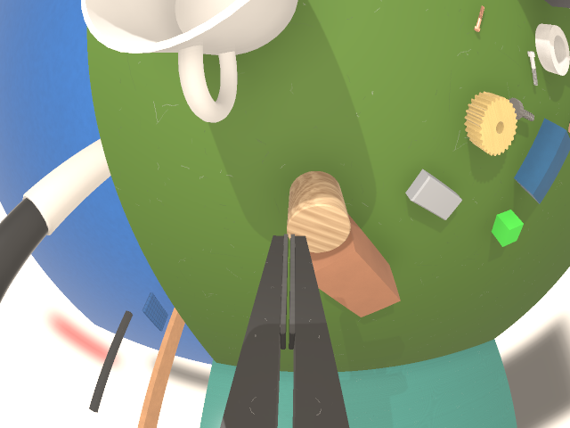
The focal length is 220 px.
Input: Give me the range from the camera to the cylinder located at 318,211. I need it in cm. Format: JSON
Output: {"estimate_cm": 13.6}
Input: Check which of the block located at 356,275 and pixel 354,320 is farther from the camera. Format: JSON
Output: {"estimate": "pixel 354,320"}
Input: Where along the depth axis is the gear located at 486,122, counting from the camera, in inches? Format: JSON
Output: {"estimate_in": 4.3}
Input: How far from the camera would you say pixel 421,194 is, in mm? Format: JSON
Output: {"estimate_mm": 159}
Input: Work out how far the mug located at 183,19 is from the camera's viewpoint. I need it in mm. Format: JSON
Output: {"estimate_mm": 97}
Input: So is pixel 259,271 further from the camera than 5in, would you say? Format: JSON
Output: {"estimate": true}
